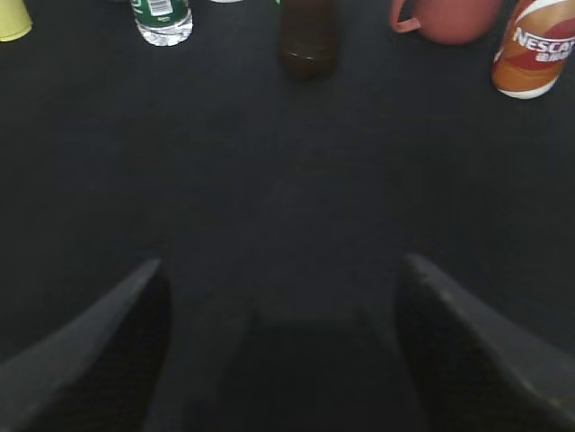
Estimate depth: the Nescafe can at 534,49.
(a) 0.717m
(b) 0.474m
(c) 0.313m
(c)
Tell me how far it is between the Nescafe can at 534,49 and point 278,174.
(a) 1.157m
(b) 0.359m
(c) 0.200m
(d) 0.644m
(c)
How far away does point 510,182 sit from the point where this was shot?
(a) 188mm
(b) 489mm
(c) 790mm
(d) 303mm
(d)
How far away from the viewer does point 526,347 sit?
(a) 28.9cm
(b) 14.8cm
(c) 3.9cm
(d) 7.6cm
(d)
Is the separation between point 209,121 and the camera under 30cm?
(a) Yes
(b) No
(b)
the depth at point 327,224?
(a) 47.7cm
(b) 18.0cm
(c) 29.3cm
(c)
